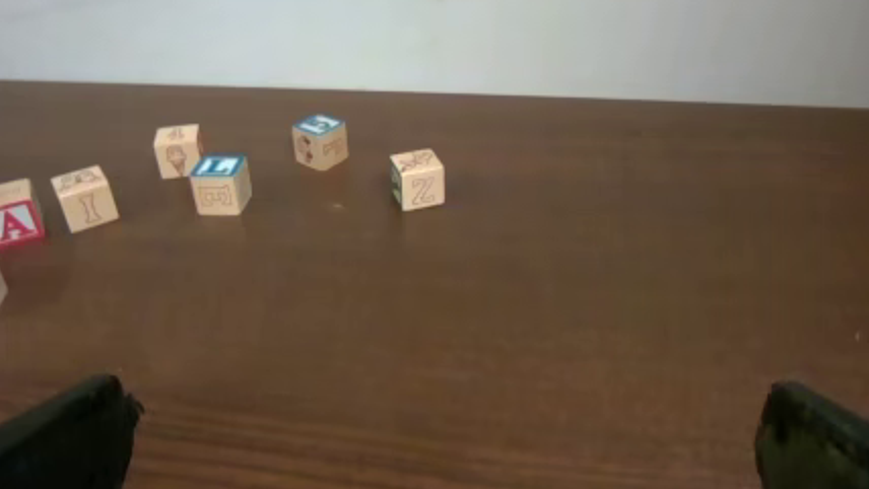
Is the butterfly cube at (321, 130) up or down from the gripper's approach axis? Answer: Go down.
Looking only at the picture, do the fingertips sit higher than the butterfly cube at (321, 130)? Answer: No.
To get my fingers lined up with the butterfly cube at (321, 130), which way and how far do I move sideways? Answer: From here, 9.2 cm left.
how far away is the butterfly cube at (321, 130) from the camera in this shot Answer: It's about 49.2 cm away.
